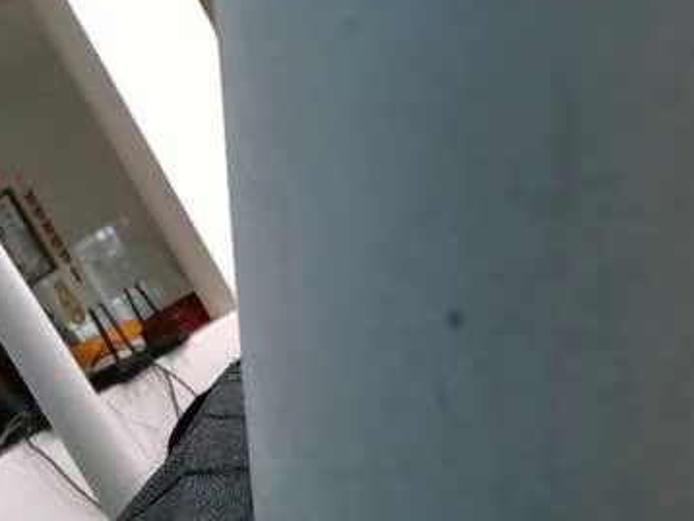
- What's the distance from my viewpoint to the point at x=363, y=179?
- 2.0 in
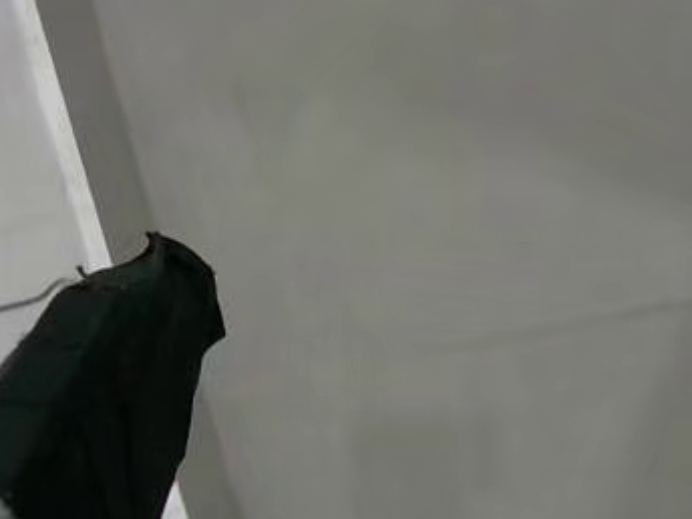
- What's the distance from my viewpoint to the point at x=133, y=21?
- 33.9 in
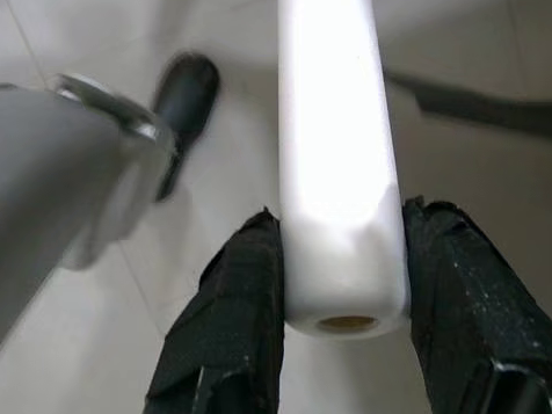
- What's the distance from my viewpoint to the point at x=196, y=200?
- 24.8 in
